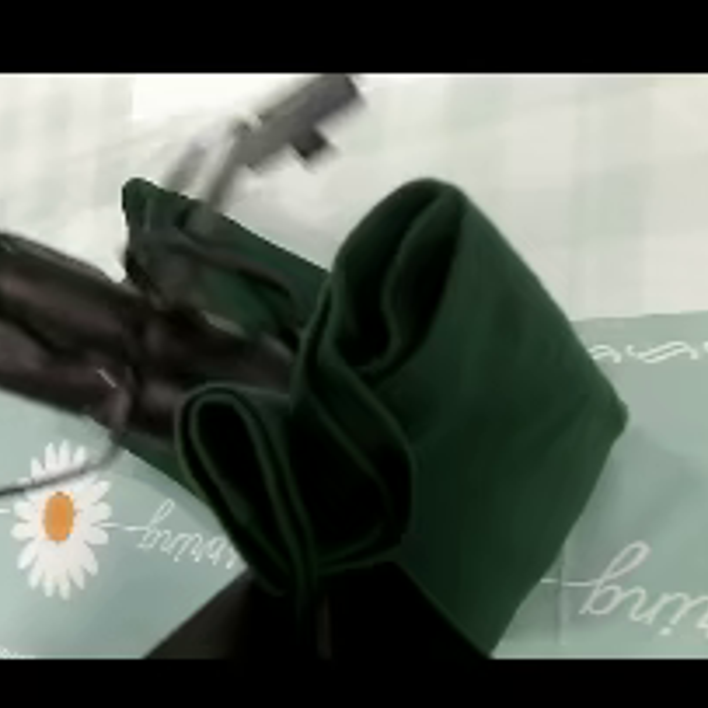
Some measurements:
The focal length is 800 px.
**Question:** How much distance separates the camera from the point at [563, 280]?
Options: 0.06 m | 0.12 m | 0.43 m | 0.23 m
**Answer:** 0.43 m

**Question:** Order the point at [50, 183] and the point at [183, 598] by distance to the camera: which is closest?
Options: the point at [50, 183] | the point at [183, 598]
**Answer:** the point at [183, 598]

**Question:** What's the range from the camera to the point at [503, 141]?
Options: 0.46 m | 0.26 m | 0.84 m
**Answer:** 0.46 m

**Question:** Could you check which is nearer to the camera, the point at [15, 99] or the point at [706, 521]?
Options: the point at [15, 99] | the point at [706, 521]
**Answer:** the point at [706, 521]

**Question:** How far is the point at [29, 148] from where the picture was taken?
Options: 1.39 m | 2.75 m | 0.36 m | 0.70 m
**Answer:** 0.70 m

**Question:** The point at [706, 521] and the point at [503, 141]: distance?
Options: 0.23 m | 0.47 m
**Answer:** 0.23 m

